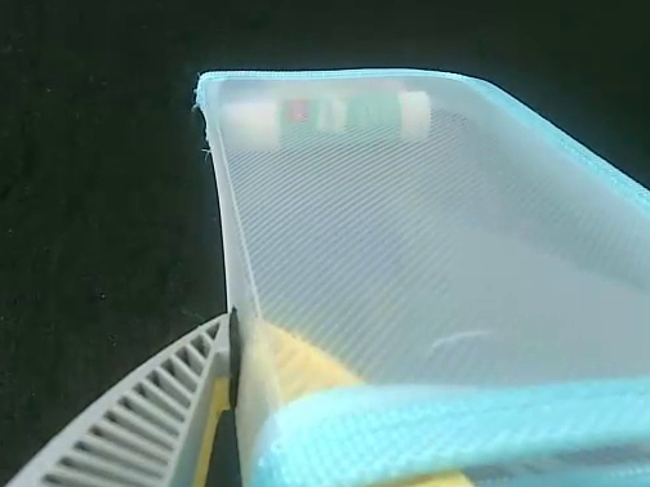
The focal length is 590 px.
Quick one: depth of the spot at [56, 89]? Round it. Approximately 27cm.
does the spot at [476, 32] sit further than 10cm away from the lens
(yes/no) Yes.
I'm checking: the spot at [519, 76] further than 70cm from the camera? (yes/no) No.
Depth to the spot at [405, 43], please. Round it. Looks like 30cm.
